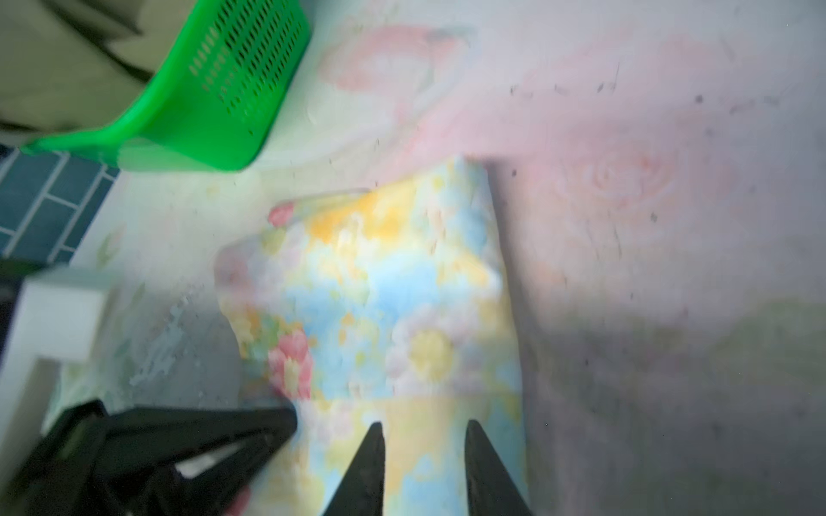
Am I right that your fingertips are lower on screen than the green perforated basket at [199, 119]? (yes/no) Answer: Yes
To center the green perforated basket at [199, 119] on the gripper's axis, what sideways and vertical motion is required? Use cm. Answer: 18.6 to the left / 8.2 up
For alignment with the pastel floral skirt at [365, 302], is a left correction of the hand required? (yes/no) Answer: Yes
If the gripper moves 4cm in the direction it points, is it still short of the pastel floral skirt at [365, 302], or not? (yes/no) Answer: Yes
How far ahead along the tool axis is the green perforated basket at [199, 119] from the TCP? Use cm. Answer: 21.8
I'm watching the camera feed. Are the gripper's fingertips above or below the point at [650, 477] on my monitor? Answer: Above
